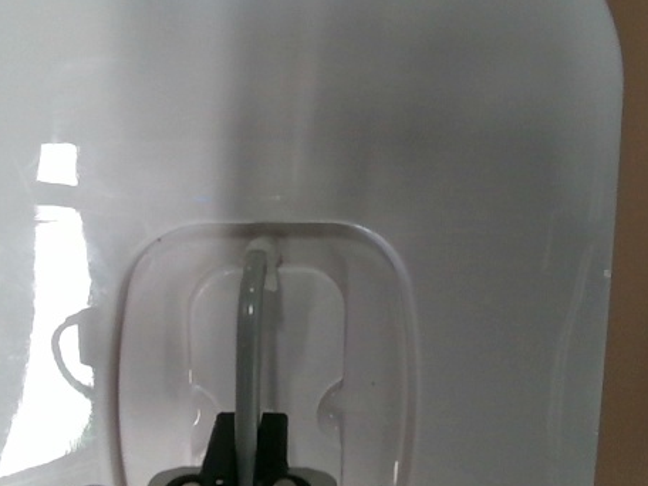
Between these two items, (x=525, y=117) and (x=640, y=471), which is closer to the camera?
(x=525, y=117)

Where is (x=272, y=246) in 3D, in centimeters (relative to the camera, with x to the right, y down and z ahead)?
(-1.8, 0.1, 18.6)

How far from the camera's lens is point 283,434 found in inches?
5.79

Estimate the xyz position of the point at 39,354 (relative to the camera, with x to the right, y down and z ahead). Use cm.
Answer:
(-9.6, 3.8, 17.9)

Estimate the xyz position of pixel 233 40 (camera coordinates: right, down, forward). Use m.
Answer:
(-0.030, -0.067, 0.179)

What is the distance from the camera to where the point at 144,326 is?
0.184 metres

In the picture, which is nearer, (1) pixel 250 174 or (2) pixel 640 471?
(1) pixel 250 174

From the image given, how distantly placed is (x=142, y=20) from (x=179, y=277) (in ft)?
0.279

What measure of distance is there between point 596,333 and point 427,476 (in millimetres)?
83

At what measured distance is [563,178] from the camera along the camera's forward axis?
20.3cm

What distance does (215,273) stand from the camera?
18.4 centimetres

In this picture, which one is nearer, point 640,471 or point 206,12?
point 206,12

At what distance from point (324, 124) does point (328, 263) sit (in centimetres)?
4.8

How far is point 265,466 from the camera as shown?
129 mm

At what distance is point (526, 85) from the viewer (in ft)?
0.644

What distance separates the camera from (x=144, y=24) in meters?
0.174

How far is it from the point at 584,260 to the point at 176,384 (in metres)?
0.154

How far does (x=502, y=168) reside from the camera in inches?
7.80

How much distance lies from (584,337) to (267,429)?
0.130 m

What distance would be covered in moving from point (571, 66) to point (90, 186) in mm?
172

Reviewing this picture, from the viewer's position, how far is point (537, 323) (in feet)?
0.684
